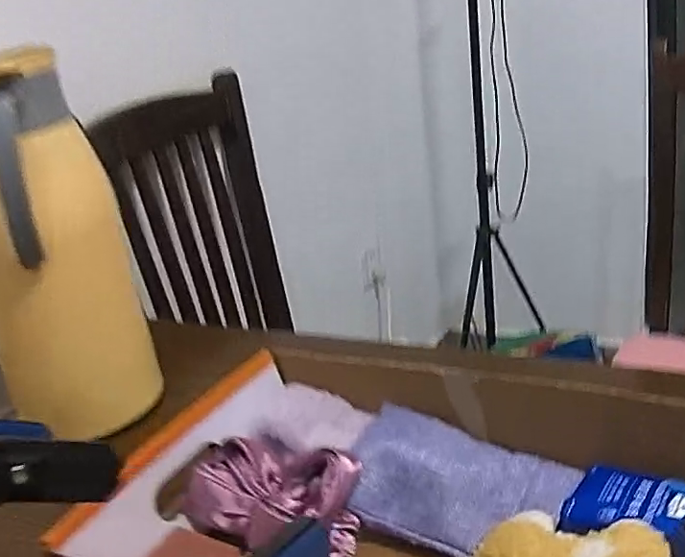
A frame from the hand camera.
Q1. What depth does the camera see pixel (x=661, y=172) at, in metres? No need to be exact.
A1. Approximately 1.05 metres

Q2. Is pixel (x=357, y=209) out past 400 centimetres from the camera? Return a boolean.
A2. False

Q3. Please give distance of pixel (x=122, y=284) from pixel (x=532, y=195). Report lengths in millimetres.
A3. Approximately 1473 millimetres

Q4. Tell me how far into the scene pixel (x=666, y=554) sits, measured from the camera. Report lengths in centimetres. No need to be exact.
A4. Approximately 27 centimetres

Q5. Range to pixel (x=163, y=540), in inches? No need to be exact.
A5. Approximately 15 inches

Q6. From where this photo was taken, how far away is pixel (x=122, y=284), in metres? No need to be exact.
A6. Approximately 0.57 metres

